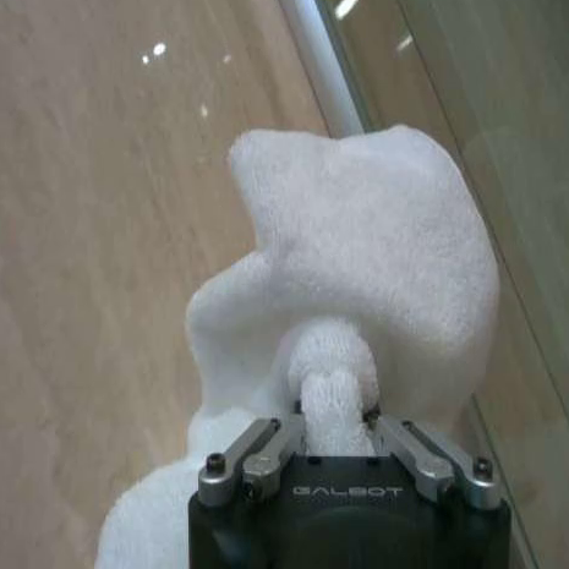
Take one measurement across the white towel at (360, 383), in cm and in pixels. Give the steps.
True size ≈ 15.0 cm
Opposite edges: (187, 325), (455, 416)
Apparent size = √((455 − 187)² + (416 − 325)²) = 283 px
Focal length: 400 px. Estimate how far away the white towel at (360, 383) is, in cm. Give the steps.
Depth = focal length × true size ÷ apparent size = 400 × 15.0 ÷ 283 = 21.2 cm
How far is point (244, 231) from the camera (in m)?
0.34
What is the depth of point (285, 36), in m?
0.48
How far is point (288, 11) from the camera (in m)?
0.50
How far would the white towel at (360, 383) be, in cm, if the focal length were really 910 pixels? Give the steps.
Depth = focal length × true size ÷ apparent size = 910 × 15.0 ÷ 283 = 48.2 cm
